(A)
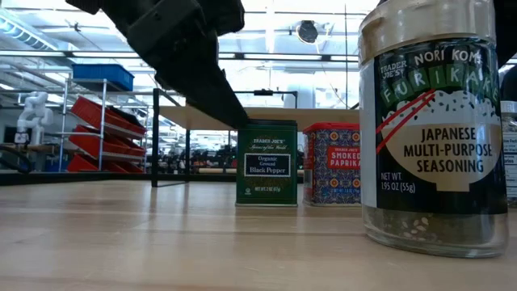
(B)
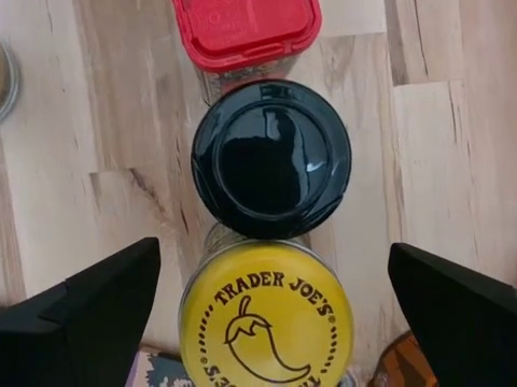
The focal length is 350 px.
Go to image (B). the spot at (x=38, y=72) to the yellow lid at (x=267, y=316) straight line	18.5 centimetres.
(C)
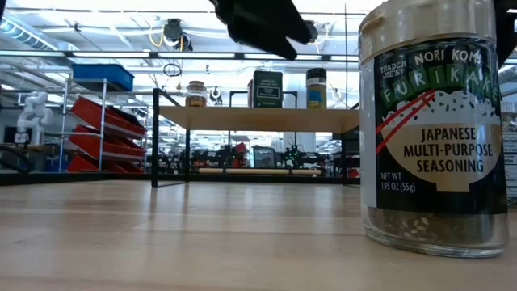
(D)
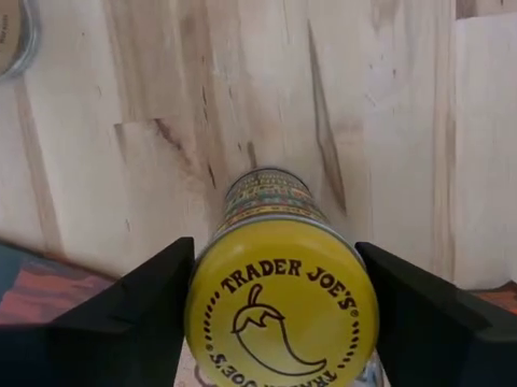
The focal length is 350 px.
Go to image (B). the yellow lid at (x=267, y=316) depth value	9.2 centimetres.
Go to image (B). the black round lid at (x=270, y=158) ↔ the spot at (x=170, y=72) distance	12.6 centimetres.
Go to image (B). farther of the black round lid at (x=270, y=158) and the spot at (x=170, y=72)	The spot at (x=170, y=72).
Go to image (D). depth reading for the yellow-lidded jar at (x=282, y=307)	8.2 centimetres.
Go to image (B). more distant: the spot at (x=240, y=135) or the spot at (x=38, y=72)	The spot at (x=38, y=72).
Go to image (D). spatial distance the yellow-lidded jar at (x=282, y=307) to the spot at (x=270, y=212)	2.5 centimetres.
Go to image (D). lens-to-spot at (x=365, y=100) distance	17.8 centimetres.
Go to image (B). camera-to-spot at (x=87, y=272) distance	7.7 centimetres.
